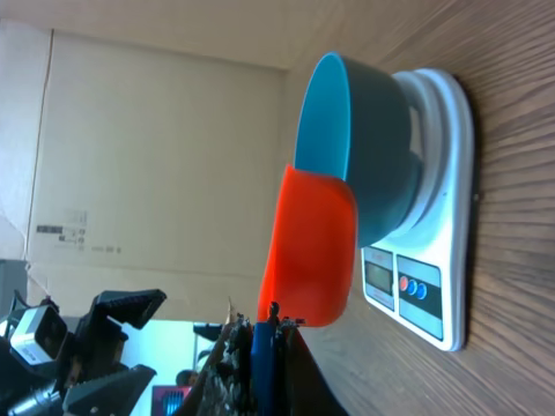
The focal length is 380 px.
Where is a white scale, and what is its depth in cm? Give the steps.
Pixel: (413, 264)
Opposite edges: (411, 329), (427, 70)
Size in the image = sqrt((427 - 411)^2 + (329 - 70)^2) = 259 px
True size ≈ 21.2 cm
Depth = focal length * true size / size in the image = 380 * 21.2 / 259 = 31.1 cm
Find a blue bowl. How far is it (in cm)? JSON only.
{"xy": [354, 128], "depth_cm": 23.6}
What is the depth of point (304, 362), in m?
0.071
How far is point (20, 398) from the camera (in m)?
0.400
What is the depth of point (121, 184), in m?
1.049
